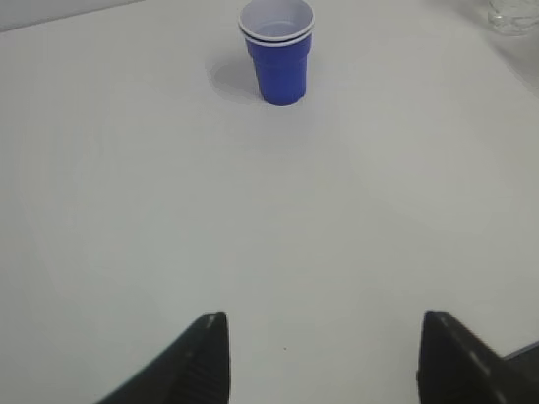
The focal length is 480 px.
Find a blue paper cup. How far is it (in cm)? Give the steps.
Location: (277, 49)
Endpoints: (249, 53), (308, 53)
Span in the image = 308 - 249 = 59 px
Actual span ~ 5.6 cm
Distance from the camera = focal length * actual span / span in the image = 480 * 5.6 / 59 = 45.6 cm
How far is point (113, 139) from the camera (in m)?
0.489
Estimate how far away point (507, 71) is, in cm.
53.4
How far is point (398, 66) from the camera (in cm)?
54.4
